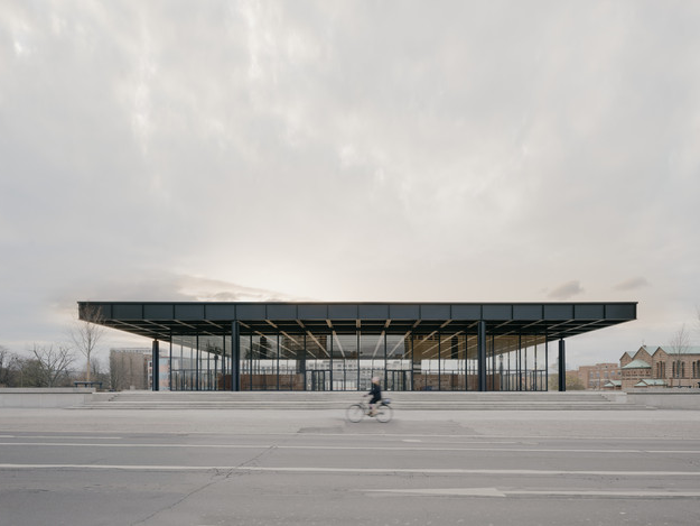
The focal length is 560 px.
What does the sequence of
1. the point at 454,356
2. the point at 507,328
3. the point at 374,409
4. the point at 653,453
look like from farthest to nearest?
the point at 454,356 > the point at 507,328 > the point at 374,409 > the point at 653,453

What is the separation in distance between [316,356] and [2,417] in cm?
3967

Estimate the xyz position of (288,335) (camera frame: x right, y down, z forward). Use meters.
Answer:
(-4.95, 5.89, 45.45)

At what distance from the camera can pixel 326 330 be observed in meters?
41.8

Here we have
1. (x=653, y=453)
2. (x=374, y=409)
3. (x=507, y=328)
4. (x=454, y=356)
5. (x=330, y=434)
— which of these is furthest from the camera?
(x=454, y=356)

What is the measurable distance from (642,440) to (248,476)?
37.4 ft

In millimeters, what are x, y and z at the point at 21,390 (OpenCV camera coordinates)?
(-17220, 6720, 29823)

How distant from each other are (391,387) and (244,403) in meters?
14.6

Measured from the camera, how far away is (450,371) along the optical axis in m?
41.0

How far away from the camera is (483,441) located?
14922mm

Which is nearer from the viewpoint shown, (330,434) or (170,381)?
(330,434)

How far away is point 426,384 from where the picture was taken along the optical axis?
40.5 m

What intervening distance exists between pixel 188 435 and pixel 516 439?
9199 millimetres

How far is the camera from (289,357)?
52.1 meters

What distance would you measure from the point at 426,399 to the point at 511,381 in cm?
1839

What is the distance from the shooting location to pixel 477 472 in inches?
394

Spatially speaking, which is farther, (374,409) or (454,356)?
(454,356)

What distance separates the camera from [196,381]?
43.2 meters

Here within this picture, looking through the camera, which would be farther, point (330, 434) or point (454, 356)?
point (454, 356)

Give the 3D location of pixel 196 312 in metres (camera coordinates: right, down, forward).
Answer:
(-8.82, 2.85, 32.54)

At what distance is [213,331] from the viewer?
142ft

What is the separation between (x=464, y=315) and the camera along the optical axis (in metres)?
32.6

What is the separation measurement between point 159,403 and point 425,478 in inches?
856
